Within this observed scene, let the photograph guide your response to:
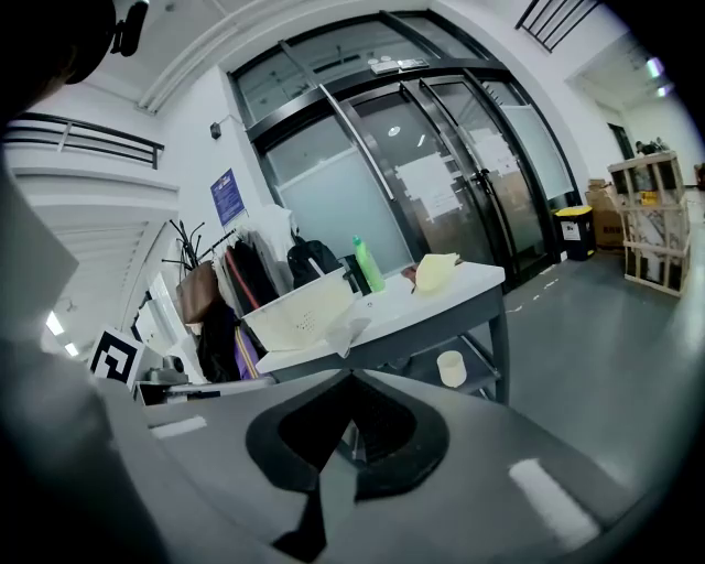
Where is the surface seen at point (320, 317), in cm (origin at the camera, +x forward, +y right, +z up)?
(47.1, -9.3, -9.5)

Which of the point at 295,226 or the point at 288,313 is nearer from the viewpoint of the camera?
the point at 288,313

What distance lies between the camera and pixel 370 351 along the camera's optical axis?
38.1 centimetres

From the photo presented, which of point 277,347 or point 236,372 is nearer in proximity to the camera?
point 277,347

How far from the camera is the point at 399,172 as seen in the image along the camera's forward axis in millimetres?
1290

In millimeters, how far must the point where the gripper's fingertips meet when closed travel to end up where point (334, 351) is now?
304

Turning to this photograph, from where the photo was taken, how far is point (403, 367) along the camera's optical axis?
65.8 centimetres

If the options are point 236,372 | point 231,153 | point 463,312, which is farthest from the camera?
point 231,153

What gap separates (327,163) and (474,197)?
141.8 cm

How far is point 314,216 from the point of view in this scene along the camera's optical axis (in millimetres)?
1477

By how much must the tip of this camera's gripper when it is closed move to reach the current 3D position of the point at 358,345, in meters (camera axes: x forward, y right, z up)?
(0.275, 0.022, -0.090)

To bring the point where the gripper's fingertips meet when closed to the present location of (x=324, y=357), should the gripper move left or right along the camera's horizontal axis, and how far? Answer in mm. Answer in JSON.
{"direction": "left", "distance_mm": 64}

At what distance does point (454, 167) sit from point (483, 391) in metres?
1.743

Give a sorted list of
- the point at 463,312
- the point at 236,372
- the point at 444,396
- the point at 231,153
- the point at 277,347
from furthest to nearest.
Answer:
the point at 231,153
the point at 236,372
the point at 277,347
the point at 463,312
the point at 444,396

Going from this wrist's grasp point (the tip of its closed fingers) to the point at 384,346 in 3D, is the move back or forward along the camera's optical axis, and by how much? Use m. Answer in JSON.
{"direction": "forward", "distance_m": 0.267}

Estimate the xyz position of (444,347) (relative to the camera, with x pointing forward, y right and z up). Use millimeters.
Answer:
(652, 403, -274)

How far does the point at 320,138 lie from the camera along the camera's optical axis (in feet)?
4.454

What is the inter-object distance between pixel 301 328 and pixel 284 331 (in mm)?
47

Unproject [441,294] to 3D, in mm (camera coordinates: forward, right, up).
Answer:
(365, 209, -23)

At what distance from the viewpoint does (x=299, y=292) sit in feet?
1.406

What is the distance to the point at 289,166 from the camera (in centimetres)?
143.7

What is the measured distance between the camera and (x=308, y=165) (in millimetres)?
1415

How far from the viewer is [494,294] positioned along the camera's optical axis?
12.65 inches

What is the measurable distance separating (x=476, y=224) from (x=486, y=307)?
1.445 meters

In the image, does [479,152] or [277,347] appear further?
[479,152]

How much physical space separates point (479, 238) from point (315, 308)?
5.443 ft

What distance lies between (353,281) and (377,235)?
2.928ft
